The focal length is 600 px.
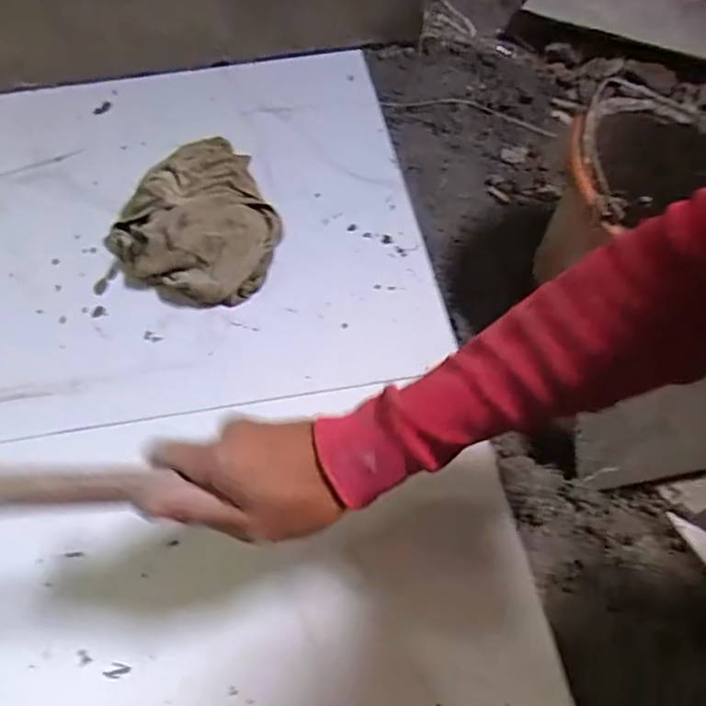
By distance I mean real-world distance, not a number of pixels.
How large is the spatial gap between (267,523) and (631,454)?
13.66 inches

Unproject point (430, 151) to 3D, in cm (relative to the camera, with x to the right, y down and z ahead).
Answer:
(9.7, -25.2, 75.0)

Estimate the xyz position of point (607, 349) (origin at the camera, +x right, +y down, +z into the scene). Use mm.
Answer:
(134, -2, 316)

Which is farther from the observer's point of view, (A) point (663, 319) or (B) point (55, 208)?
(B) point (55, 208)

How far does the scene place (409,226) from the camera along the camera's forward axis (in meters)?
0.65

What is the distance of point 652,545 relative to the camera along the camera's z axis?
0.51m

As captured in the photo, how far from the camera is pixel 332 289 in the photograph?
0.59 meters

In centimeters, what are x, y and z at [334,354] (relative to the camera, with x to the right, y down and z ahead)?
(-1.7, 0.1, 55.4)

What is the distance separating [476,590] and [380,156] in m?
0.51

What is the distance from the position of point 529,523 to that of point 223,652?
0.791 ft

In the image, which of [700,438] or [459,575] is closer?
[459,575]

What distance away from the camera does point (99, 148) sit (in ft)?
2.53

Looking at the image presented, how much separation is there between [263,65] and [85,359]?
1.709ft

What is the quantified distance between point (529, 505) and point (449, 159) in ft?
1.48

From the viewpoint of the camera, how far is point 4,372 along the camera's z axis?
56.1cm

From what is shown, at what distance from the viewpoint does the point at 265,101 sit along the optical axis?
78.3 centimetres

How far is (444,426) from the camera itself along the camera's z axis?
339mm

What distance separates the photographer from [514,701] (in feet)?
1.26

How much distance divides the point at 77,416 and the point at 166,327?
0.381ft

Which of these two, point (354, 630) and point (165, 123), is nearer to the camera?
point (354, 630)

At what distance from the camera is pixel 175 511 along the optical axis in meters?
0.34

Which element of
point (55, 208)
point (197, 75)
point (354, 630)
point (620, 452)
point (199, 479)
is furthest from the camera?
point (197, 75)

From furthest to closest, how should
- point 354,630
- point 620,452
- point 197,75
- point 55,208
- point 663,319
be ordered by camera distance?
point 197,75, point 55,208, point 620,452, point 354,630, point 663,319
